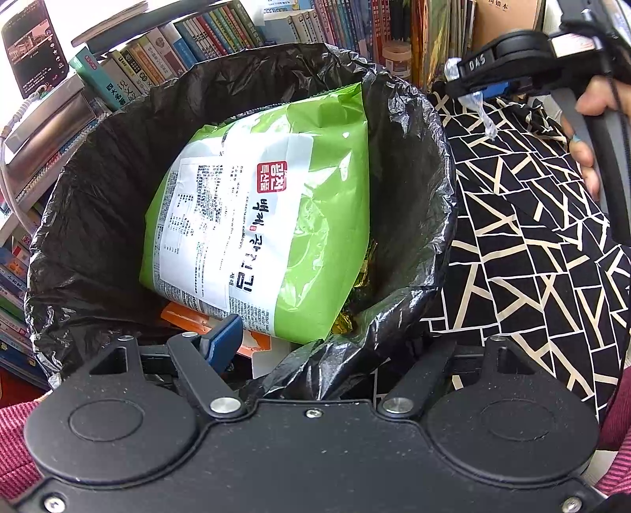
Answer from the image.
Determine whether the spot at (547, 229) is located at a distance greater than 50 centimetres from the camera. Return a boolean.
false

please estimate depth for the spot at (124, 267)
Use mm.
Looks like 221 millimetres.

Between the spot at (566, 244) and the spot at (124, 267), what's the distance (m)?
Around 0.56 metres, point to point.

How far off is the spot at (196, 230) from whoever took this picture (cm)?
I'd estimate 20 centimetres.

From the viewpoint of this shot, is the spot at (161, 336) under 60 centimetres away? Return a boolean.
true

